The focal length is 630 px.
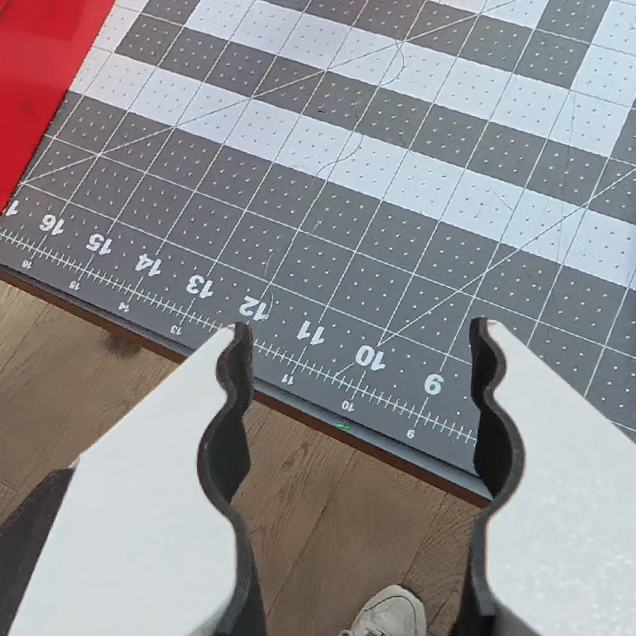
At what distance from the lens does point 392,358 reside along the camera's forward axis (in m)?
0.234

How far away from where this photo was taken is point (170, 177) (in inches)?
11.30

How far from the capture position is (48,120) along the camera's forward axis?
0.308 m

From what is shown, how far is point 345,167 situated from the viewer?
0.271 m

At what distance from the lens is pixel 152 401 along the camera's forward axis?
10.8 cm
